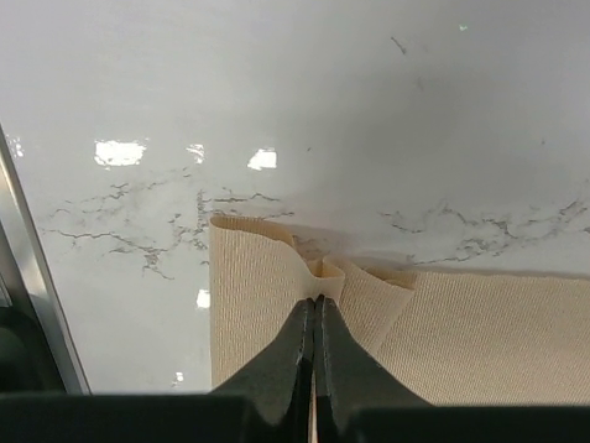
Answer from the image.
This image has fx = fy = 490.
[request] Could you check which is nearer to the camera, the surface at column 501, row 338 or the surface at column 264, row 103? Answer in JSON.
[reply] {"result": "surface at column 264, row 103"}
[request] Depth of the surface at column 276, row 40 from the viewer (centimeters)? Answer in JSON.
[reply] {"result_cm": 13.2}
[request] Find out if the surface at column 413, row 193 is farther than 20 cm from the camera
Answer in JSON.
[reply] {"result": false}
